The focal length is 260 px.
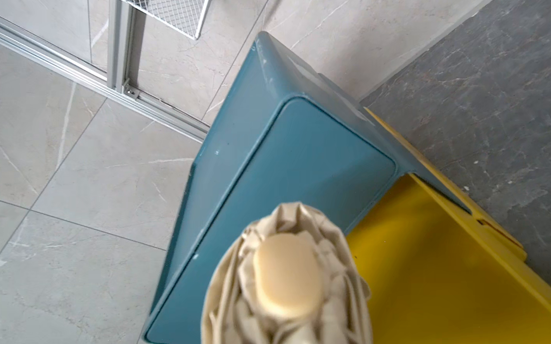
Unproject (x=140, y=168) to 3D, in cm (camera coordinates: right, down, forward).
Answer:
(-30.1, -0.8, 62.0)

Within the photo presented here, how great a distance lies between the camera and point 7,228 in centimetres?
48.6

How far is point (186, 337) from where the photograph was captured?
0.184 m

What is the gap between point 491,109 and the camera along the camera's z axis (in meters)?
0.252

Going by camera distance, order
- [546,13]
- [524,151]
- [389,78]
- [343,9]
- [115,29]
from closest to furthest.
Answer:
[524,151]
[546,13]
[343,9]
[389,78]
[115,29]

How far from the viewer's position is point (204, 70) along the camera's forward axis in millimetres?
559

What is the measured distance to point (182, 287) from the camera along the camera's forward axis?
0.160 metres

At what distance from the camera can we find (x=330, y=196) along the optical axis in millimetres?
135

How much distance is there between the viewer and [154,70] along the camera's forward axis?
59.0cm

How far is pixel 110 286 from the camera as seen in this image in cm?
52.4

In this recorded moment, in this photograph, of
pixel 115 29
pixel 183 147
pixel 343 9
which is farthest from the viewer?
pixel 183 147

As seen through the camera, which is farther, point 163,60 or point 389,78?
point 163,60

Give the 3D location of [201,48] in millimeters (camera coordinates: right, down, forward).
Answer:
(-141, -223, 514)

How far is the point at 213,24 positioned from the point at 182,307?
0.441m

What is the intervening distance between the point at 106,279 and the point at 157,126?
0.330 meters

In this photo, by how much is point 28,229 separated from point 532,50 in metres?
0.765

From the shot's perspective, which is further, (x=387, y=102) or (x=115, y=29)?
(x=115, y=29)

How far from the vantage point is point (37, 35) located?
0.577 m

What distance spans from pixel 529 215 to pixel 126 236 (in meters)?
0.633

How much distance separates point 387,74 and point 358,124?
0.355m

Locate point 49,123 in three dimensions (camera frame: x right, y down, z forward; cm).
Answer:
(-45.1, -9.1, 56.5)

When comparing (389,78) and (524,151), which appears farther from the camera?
(389,78)

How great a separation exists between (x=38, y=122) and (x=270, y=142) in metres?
0.644
